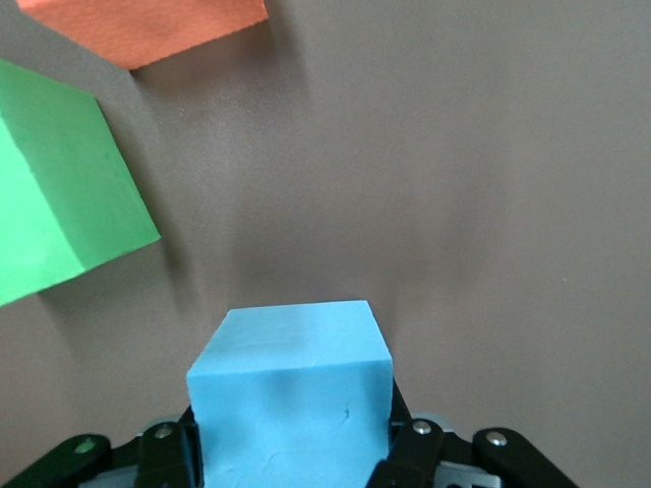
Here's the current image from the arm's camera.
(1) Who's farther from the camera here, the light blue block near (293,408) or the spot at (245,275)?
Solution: The spot at (245,275).
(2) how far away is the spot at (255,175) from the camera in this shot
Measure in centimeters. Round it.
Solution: Close to 16 centimeters.
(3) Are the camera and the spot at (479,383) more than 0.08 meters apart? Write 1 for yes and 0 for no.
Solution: 1
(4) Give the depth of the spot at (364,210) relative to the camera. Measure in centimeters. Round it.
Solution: The spot at (364,210) sits about 17 centimeters away.
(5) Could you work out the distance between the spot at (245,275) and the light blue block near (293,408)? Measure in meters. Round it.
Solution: I get 0.07 meters.
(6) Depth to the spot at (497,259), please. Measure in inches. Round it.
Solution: Close to 7 inches.
